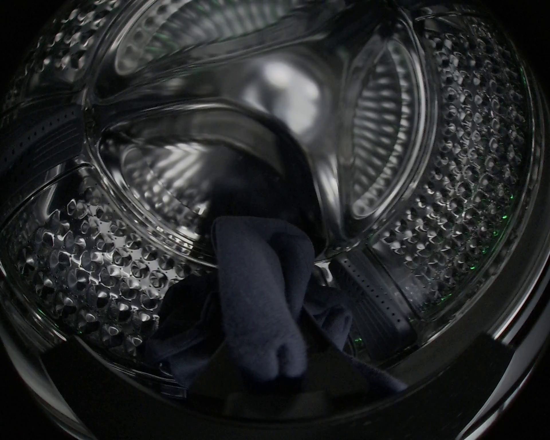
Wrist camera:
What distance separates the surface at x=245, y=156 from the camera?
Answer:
It's about 6.1 inches away.
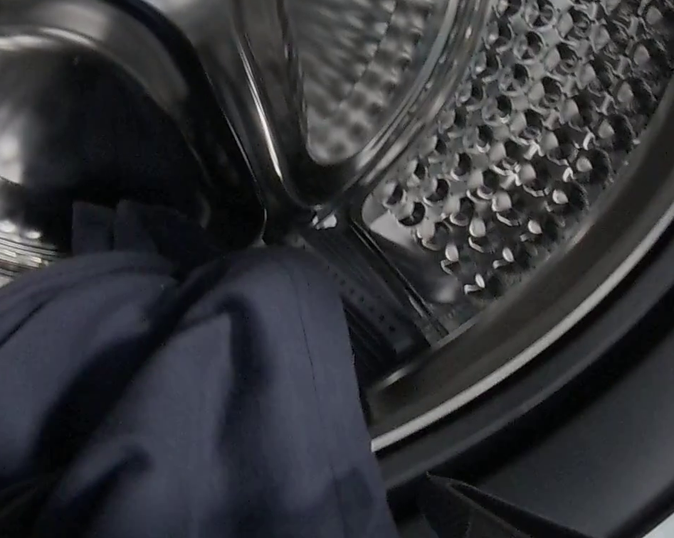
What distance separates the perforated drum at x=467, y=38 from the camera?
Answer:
It's about 11.1 inches away.
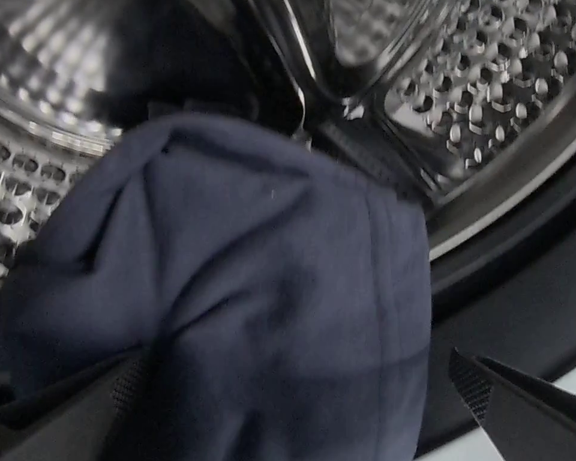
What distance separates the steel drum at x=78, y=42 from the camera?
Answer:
It's about 7.8 inches away.
